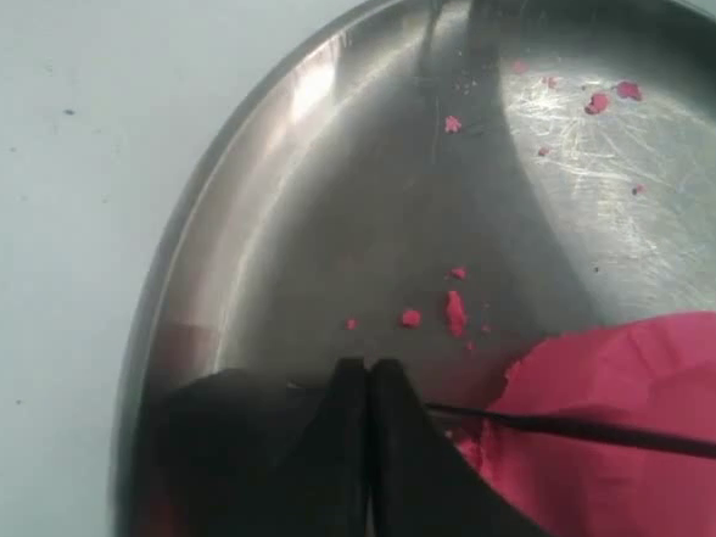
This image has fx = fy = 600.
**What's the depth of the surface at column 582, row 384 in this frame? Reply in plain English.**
From the viewpoint of this photo, the surface at column 582, row 384 is 4.9 inches away.

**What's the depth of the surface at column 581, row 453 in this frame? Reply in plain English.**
From the viewpoint of this photo, the surface at column 581, row 453 is 4.9 inches away.

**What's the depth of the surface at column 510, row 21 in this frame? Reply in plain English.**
From the viewpoint of this photo, the surface at column 510, row 21 is 6.9 inches away.

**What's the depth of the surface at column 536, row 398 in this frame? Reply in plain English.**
From the viewpoint of this photo, the surface at column 536, row 398 is 5.2 inches away.

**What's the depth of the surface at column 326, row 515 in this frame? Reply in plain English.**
From the viewpoint of this photo, the surface at column 326, row 515 is 2.7 inches away.

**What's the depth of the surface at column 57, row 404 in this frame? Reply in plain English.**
From the viewpoint of this photo, the surface at column 57, row 404 is 4.6 inches away.

